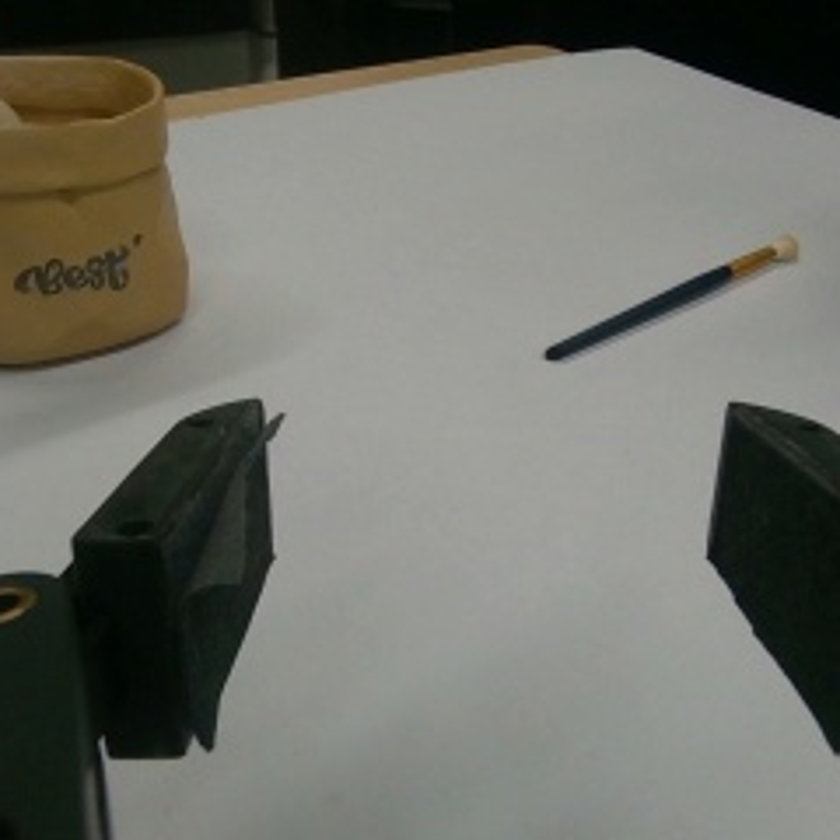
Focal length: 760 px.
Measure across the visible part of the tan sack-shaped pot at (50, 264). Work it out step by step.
Real span ≈ 9.9 cm
Opposite edges: (21, 62), (63, 357)
Span in pixels = √((63 - 21)² + (357 - 62)²) = 298 px
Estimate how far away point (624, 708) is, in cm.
17.4
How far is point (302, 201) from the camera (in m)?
0.363
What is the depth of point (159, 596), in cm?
6.8
